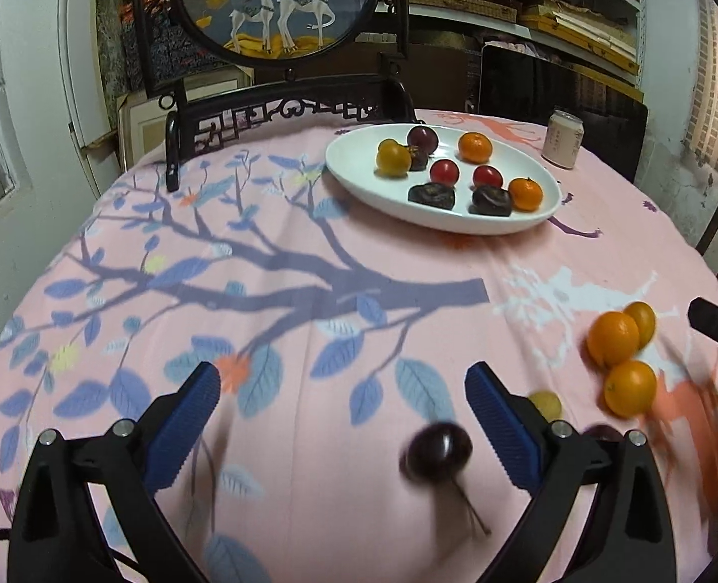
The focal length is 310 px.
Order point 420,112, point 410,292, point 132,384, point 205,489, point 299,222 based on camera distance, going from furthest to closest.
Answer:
1. point 420,112
2. point 299,222
3. point 410,292
4. point 132,384
5. point 205,489

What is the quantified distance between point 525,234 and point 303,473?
0.878 feet

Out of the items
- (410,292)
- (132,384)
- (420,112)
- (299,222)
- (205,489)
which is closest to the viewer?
(205,489)

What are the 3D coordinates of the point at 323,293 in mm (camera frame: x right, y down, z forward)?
(-23, 1, 204)

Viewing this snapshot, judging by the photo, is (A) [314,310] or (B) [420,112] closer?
(A) [314,310]

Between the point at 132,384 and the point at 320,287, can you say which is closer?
the point at 132,384

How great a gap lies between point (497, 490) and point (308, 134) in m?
0.482

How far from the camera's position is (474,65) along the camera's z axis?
88.8 centimetres

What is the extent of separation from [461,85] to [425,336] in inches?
46.51

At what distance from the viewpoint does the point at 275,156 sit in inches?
14.24

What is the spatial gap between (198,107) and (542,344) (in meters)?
0.469

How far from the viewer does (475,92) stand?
0.971 metres

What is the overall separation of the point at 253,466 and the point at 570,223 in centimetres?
36.5

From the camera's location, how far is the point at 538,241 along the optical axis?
25.5cm

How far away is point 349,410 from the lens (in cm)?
15.0

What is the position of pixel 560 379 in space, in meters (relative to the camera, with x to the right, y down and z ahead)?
(0.127, 0.056, 0.159)

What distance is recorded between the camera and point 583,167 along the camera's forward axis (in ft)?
1.393

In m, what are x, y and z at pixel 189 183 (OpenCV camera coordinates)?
(-0.211, -0.134, 0.329)

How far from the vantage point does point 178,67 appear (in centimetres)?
90.1

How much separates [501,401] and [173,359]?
6.93 inches

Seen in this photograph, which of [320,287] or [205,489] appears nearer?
[205,489]

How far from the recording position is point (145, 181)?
0.333m

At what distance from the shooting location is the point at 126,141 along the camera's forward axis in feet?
3.103
